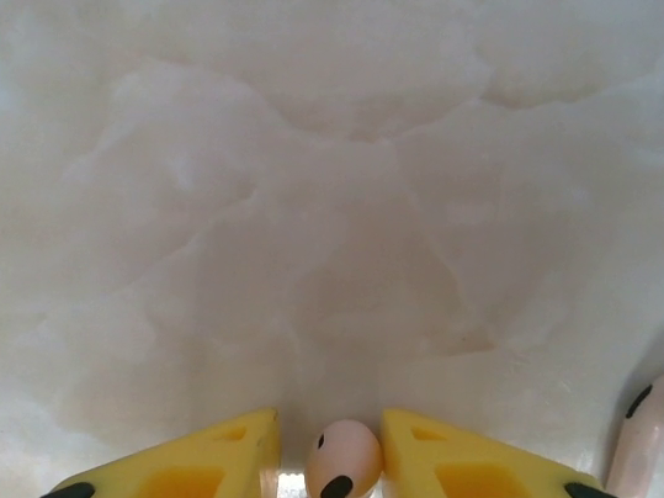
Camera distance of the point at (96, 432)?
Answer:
About 9.8 cm
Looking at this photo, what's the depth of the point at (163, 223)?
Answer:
About 9.0 cm
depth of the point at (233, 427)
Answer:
About 8.2 cm
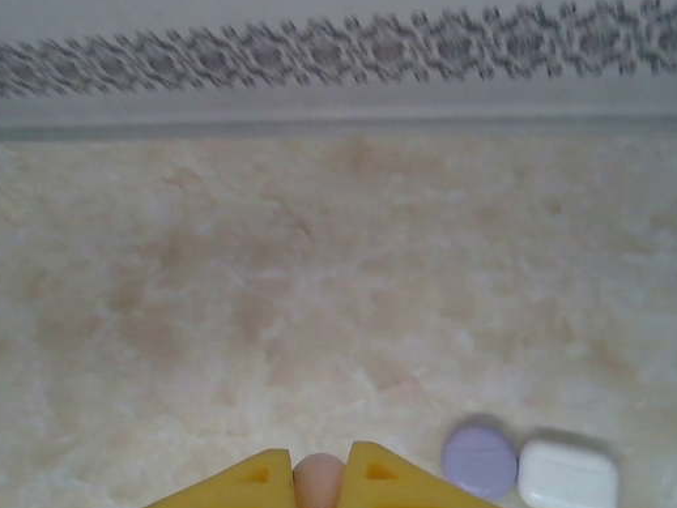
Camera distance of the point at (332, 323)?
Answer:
About 43.1 cm
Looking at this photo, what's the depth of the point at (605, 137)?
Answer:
About 48.4 cm
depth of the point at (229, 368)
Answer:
About 42.3 cm
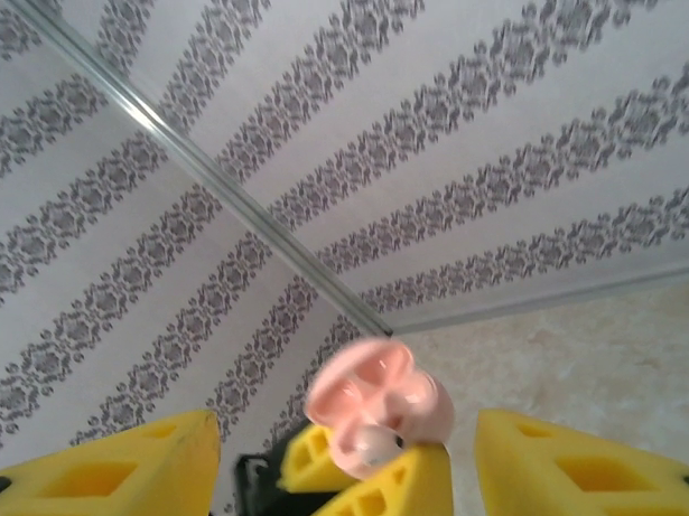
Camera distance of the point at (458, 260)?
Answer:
About 74.1 cm
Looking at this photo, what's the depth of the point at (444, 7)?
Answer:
About 47.4 cm
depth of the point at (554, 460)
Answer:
About 6.8 cm
